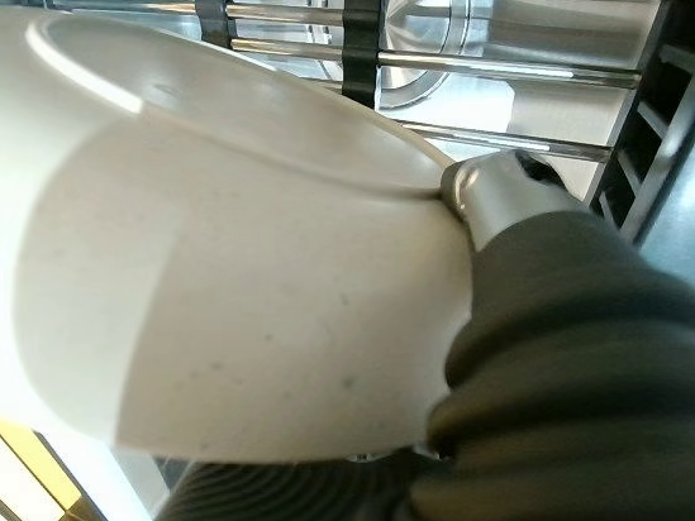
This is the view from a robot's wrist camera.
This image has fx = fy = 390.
What's the camera's distance to the spot at pixel (x=247, y=438)? In inches, please.
2.6
quick q: the spot at pixel (x=180, y=392) farther from cam than the spot at pixel (x=693, y=383)? Reply YES or NO.
YES.
Checking: how far is the spot at pixel (x=247, y=438) from the spot at pixel (x=693, y=383)? In inches, please.
2.4
